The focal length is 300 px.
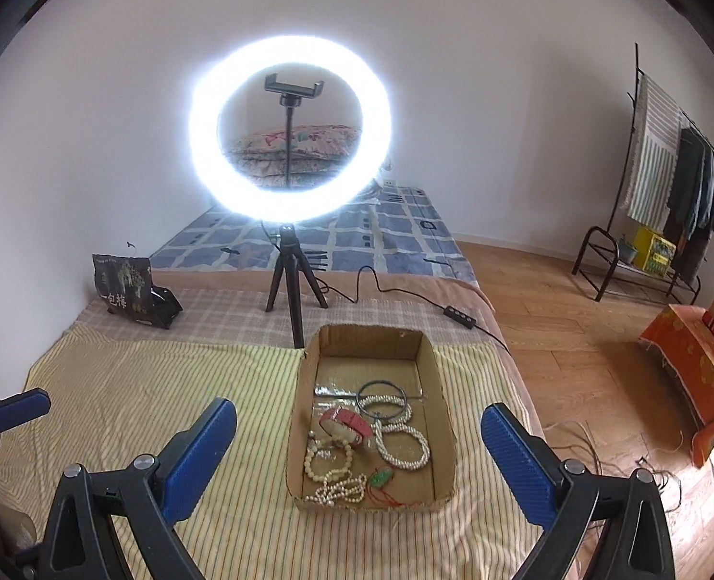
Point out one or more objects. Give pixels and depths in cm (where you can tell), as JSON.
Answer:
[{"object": "red watch strap", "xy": [346, 420], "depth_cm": 30.6}, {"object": "small tripod", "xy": [291, 288], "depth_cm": 46.6}, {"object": "beige bead bracelet", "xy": [327, 461]}, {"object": "shallow cardboard box", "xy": [433, 379], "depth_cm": 37.6}, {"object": "black snack bag", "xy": [123, 292], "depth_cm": 47.5}, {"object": "dark bangle", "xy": [382, 396]}]

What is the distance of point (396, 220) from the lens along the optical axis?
3.640 ft

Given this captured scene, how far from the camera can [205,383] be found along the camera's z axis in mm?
397

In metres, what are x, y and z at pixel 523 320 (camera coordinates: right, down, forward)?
(0.725, 0.119, 1.139)

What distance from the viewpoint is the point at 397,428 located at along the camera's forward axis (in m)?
0.350

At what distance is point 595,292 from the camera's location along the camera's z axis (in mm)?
1406

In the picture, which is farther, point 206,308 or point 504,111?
point 504,111

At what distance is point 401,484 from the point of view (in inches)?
11.26

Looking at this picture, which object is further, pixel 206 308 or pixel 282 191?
pixel 206 308

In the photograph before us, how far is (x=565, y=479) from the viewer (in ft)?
0.174

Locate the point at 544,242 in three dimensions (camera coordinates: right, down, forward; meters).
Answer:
(1.274, -0.351, 1.715)

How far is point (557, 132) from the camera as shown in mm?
1302

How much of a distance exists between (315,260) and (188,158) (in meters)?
0.730

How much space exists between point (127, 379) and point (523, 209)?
79.81 inches

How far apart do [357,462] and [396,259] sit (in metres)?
0.584

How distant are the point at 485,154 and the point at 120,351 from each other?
1832 millimetres

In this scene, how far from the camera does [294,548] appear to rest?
216 mm

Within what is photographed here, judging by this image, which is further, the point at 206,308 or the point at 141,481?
the point at 206,308
